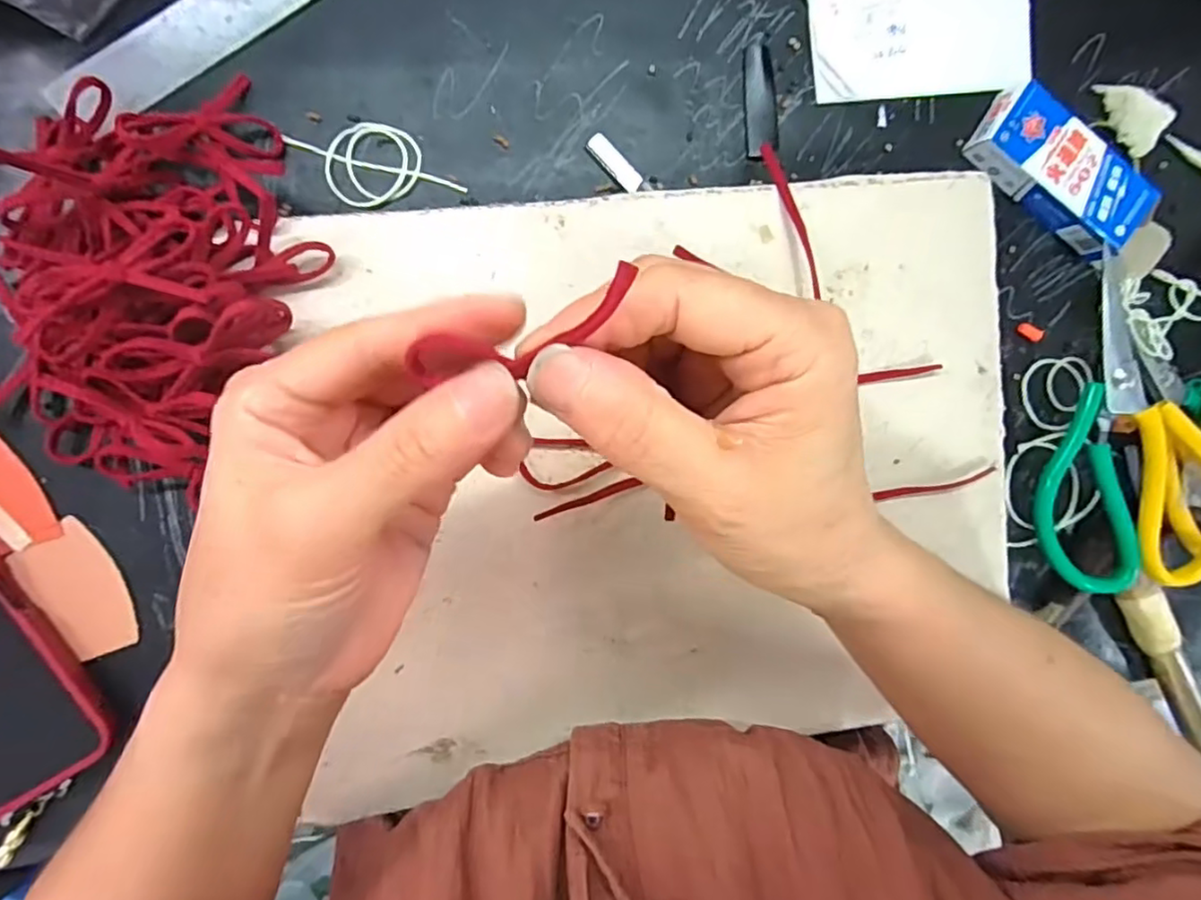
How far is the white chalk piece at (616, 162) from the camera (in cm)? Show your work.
Opposite edges: (590, 138), (639, 191)
Real span ≈ 3.9 cm
Span in the image = √((639 − 590)² + (191 − 138)²) = 72 px
Focal length ≈ 640 px
Depth = focal length × real span ÷ span in the image = 640 × 3.9 ÷ 72 = 34.7 cm
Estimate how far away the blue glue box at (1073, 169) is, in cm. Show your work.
Opposite edges: (988, 109), (1133, 233)
Real span ≈ 10.8 cm
Span in the image = √((1133 − 988)² + (233 − 109)²) = 191 px
Depth = focal length × real span ÷ span in the image = 640 × 10.8 ÷ 191 = 36.2 cm
